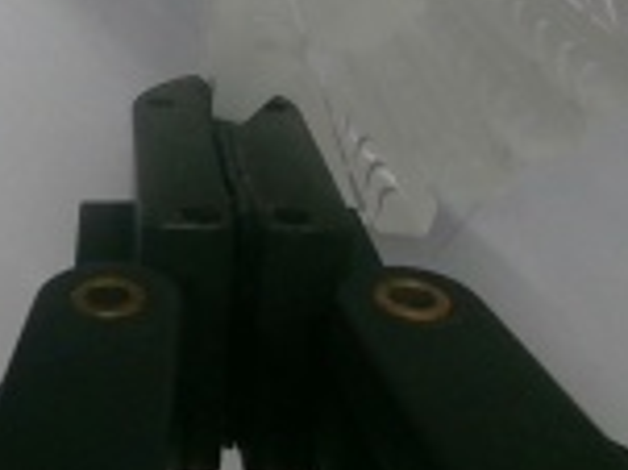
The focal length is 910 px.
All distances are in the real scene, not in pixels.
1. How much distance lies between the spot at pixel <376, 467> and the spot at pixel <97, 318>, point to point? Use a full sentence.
The direct distance between the spot at pixel <376, 467> and the spot at pixel <97, 318> works out to 2.4 centimeters.
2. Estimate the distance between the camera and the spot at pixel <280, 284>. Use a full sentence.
From the look of it, the spot at pixel <280, 284> is 8.1 centimeters from the camera.
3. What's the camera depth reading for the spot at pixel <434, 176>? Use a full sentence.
The depth of the spot at pixel <434, 176> is 13.0 centimeters.
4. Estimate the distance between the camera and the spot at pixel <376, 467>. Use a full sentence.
From where the picture was taken, the spot at pixel <376, 467> is about 7.2 centimeters away.
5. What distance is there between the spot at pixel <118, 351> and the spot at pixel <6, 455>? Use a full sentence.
Measured in 3D, the distance from the spot at pixel <118, 351> to the spot at pixel <6, 455> is 1.3 centimeters.
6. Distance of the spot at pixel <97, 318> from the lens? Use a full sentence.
The spot at pixel <97, 318> sits 7.0 centimeters from the camera.
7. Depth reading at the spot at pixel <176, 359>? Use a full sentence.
The spot at pixel <176, 359> is at a depth of 6.8 centimeters.
